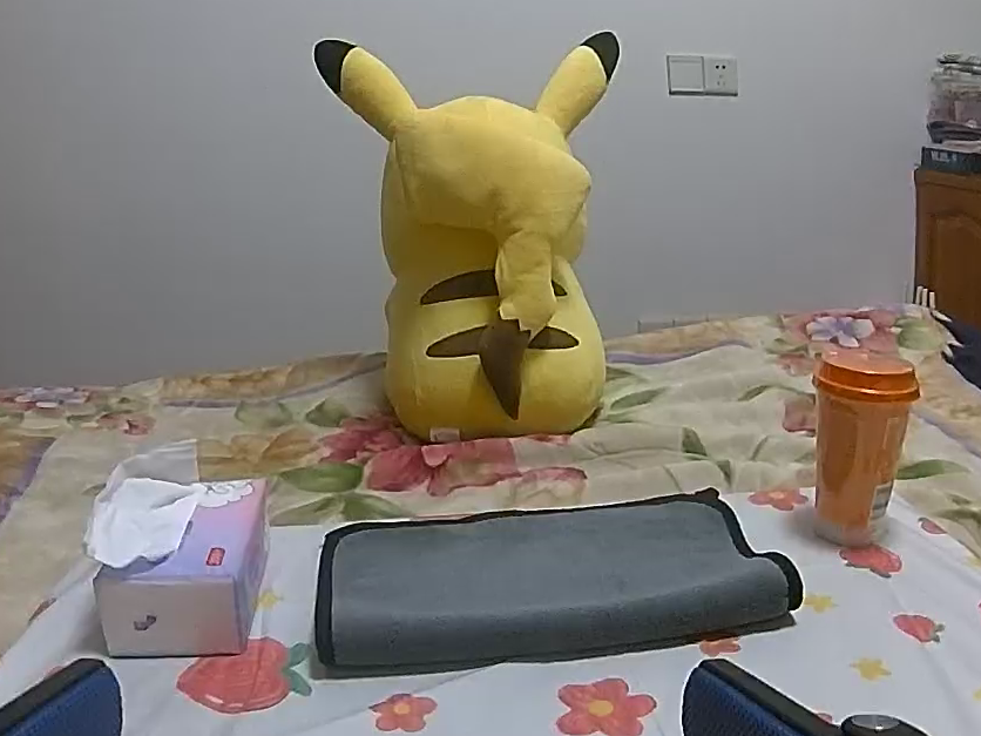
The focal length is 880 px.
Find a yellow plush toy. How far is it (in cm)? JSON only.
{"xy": [488, 288], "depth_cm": 85.3}
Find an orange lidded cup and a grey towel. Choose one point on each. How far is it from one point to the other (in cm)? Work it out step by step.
Orange lidded cup: pixel (857, 447), depth ≈ 56.1 cm
Grey towel: pixel (546, 587), depth ≈ 54.0 cm
Offset across the image ≈ 24.8 cm
Depth offset = 56.1 - 54.0 = 2.1 cm
Distance = sqrt(offset across the image^2 + depth offset^2) = sqrt(24.8^2 + 2.1^2) = 24.9 cm
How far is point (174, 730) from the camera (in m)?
0.441
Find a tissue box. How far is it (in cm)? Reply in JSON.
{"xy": [182, 571], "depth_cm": 49.9}
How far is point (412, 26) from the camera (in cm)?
165.6
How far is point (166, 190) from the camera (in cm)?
173.9
